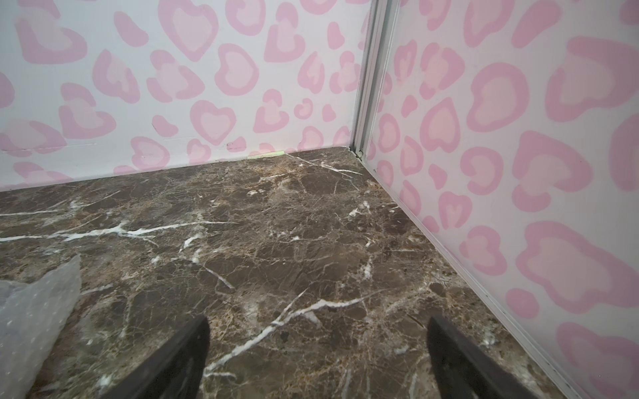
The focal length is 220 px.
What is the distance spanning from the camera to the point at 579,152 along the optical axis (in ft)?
0.686

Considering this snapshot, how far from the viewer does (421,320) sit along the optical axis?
0.736ft

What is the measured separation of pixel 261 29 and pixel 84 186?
1.146 ft

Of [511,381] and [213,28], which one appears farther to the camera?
[213,28]

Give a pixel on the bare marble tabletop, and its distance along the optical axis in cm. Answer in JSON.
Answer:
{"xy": [311, 224], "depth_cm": 30.8}

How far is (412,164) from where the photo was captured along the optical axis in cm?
40.3

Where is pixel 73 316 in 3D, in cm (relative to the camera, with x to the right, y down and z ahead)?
(-22.5, 10.0, 20.5)

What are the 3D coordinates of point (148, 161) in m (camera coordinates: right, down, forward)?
(-0.303, -0.065, 0.399)

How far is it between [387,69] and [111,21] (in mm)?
419

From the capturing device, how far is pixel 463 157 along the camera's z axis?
0.314 metres

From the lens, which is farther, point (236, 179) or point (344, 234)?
point (236, 179)

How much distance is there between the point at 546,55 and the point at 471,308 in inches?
9.81

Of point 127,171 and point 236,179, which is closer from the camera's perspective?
point 236,179

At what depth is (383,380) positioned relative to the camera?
18.6 centimetres

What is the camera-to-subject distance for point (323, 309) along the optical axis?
22.6 cm

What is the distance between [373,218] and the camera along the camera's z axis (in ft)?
1.064

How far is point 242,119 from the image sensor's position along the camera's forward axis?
1.360ft

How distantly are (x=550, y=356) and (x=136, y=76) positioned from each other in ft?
2.089
